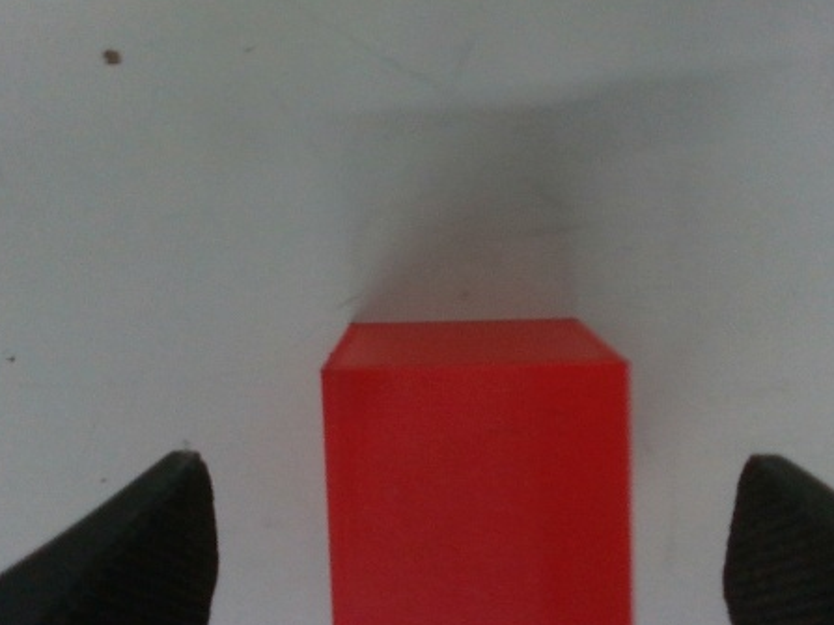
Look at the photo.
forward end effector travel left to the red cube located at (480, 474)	1.0 centimetres.
